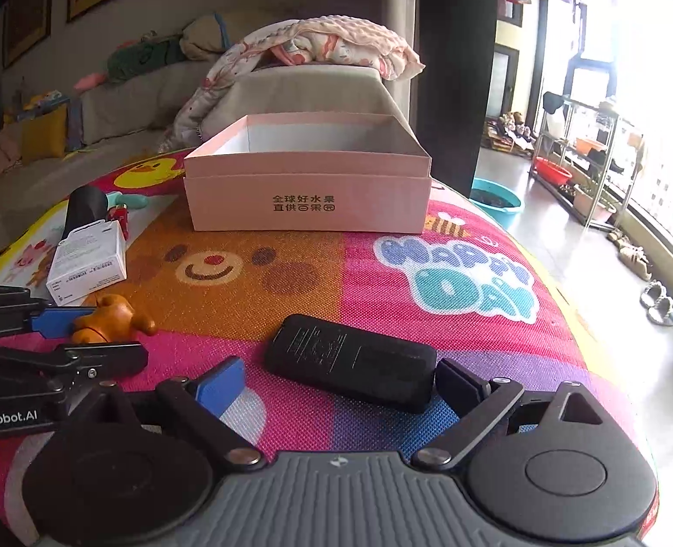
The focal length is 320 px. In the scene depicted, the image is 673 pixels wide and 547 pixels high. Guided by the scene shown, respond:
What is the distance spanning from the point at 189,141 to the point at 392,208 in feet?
1.540

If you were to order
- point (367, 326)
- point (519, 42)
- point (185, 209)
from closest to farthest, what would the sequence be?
point (367, 326), point (185, 209), point (519, 42)

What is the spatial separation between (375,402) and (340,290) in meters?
0.084

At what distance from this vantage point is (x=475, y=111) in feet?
2.970

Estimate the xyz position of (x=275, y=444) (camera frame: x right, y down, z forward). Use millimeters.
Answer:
(-26, 72, 122)

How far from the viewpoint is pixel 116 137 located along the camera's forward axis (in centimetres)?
100.7

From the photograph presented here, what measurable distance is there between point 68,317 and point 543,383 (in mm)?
278

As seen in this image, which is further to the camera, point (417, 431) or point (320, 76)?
point (320, 76)

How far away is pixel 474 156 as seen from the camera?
1.017 metres

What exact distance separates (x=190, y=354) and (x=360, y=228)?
0.534 feet

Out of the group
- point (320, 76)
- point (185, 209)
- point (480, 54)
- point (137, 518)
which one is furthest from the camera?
point (480, 54)

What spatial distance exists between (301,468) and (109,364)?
0.422 ft

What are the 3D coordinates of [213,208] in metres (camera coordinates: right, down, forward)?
(-0.101, -0.054, 0.250)

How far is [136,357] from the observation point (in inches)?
5.52

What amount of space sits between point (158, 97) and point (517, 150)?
10.037 ft

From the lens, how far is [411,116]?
914 mm

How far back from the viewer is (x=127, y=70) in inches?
35.35

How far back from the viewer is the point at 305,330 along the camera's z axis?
6.51 inches

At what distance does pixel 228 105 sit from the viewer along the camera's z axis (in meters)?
0.475

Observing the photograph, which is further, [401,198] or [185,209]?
[185,209]

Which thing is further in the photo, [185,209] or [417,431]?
[185,209]

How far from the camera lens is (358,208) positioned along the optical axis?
9.83 inches

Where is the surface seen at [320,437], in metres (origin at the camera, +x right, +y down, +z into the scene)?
(-0.007, 0.070, 0.125)
